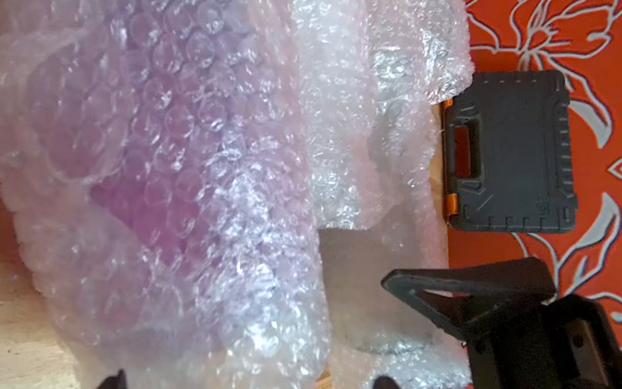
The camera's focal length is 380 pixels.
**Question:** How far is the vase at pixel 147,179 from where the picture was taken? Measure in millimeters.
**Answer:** 110 millimeters

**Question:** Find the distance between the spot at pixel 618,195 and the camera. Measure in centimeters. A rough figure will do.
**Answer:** 72 centimeters

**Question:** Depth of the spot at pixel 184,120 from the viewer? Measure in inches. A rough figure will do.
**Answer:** 4 inches

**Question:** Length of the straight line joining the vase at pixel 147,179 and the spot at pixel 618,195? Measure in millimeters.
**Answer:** 813 millimeters

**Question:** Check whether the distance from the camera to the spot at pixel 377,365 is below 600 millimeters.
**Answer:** yes

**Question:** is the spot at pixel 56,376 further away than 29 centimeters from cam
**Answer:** no

